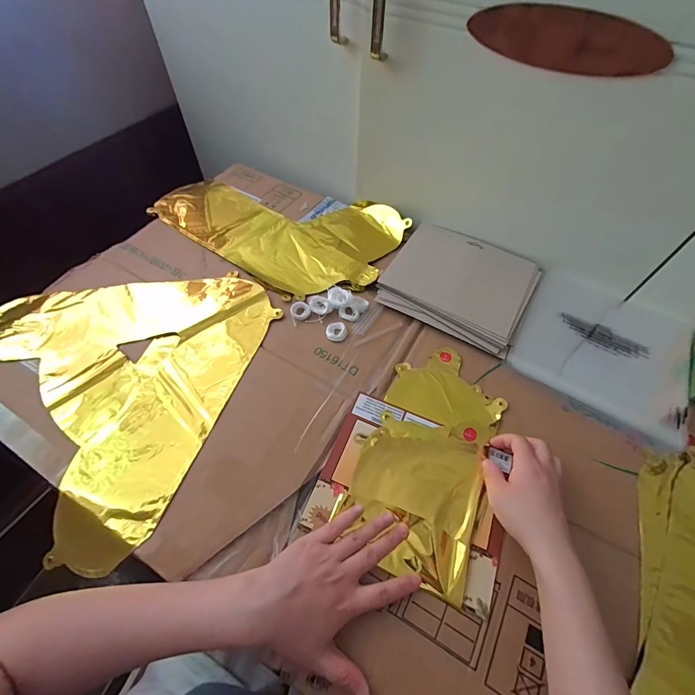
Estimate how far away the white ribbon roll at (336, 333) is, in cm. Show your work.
Edge pixels: (325, 332), (347, 332)
Real span ≈ 3.0 cm
Apparent span = 347 - 325 = 22 px
Focal length ≈ 360 px
Distance = focal length * real span / apparent span = 360 * 3.0 / 22 = 49.1 cm
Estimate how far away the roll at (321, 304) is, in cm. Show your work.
Edge pixels: (308, 306), (332, 306)
Real span ≈ 3.4 cm
Apparent span = 332 - 308 = 24 px
Distance = focal length * real span / apparent span = 360 * 3.4 / 24 = 51.0 cm
